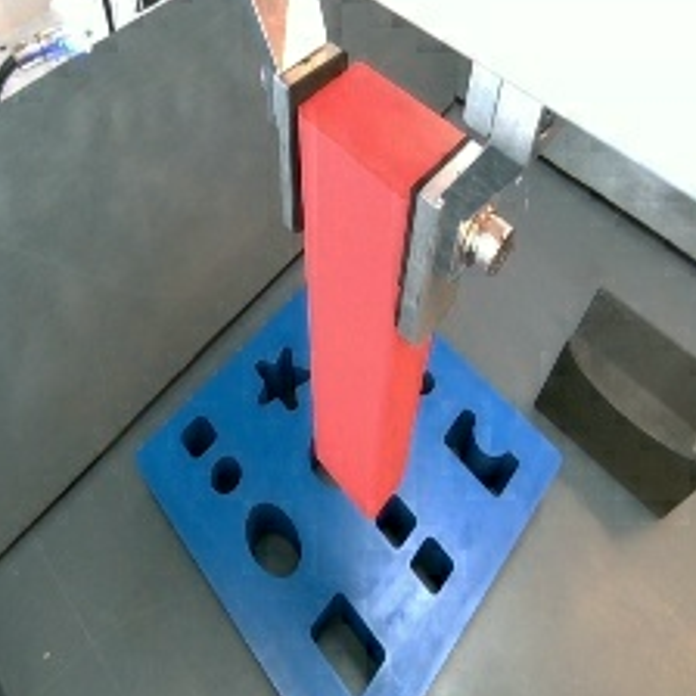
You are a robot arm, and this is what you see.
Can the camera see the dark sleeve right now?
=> no
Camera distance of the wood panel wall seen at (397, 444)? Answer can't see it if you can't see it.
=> can't see it
